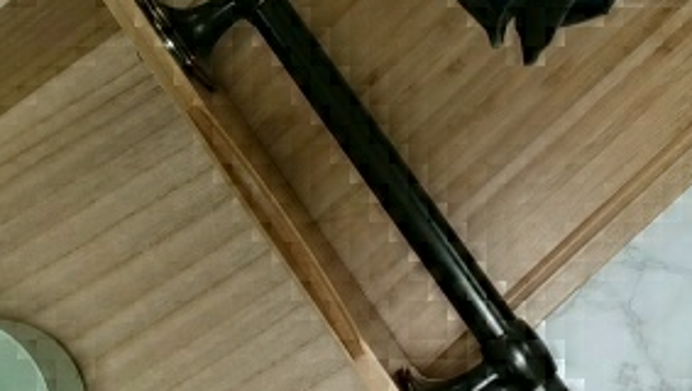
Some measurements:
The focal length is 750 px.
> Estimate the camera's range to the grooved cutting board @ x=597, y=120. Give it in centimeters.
42.6 centimeters, roughly.
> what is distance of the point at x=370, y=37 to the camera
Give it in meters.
0.448 meters or so.
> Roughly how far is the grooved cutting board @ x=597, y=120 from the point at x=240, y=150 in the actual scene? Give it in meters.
Somewhere around 0.205 meters.
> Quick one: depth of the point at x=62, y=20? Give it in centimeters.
42.0 centimeters from the camera.
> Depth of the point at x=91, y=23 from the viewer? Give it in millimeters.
Roughly 435 millimeters.
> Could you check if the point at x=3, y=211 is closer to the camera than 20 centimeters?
No
